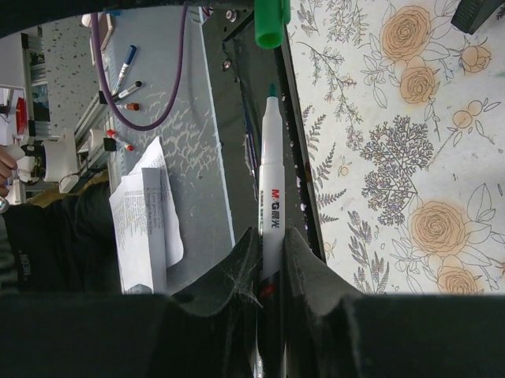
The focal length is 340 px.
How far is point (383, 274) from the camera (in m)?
0.278
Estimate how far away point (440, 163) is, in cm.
24.0
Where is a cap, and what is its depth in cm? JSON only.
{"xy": [271, 20], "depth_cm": 12.8}
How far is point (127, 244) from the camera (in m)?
0.686
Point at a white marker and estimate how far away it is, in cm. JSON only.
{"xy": [271, 189], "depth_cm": 13.2}
